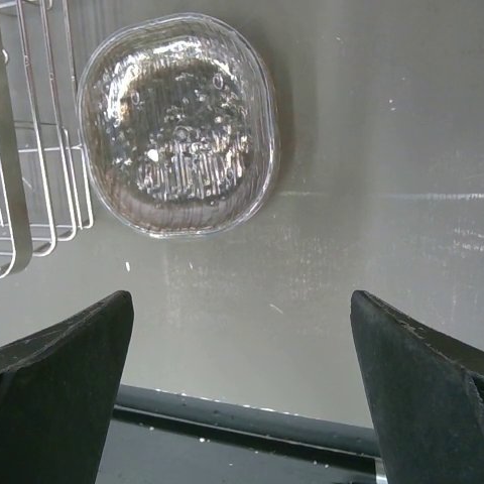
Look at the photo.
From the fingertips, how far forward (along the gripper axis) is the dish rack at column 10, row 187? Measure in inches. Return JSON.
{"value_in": 3.7}
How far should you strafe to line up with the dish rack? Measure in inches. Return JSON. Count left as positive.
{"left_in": 5.4}
